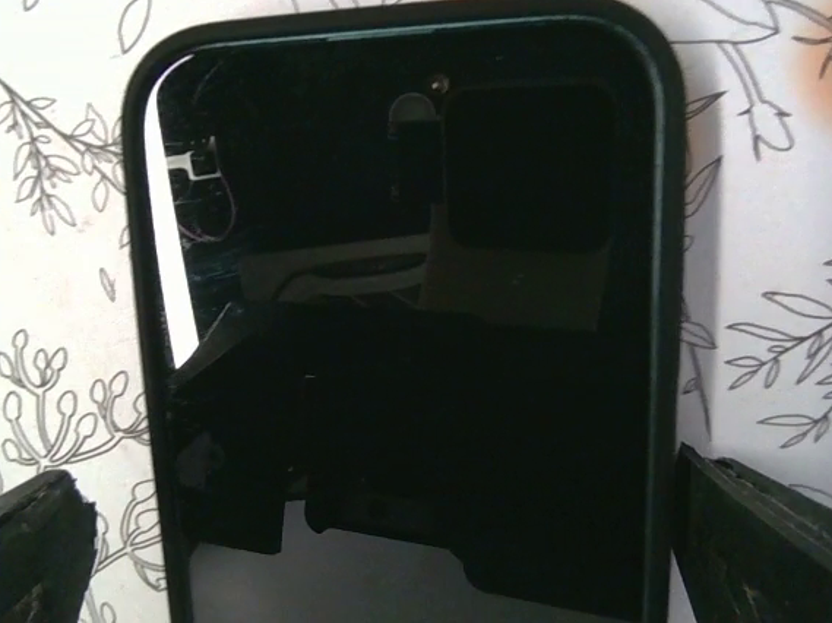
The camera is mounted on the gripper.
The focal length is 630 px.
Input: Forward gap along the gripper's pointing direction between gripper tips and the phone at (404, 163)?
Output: 1.6 cm
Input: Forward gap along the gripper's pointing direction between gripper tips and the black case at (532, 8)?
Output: 1.8 cm
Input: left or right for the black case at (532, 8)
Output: right
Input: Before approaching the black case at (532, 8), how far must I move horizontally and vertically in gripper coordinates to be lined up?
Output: right: 1.8 cm, up: 6.8 cm
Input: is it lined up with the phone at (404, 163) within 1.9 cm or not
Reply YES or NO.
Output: NO
